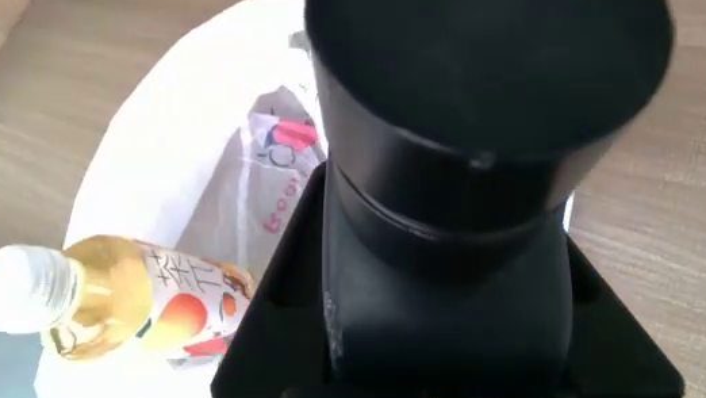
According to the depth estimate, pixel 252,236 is 38.0cm from the camera.
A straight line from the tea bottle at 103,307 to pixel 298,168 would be 19.3cm long.
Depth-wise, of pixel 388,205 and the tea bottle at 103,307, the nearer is pixel 388,205.
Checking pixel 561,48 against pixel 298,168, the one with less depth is pixel 561,48.
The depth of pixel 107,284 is 23.1cm.
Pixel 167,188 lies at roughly 37.9cm from the camera.
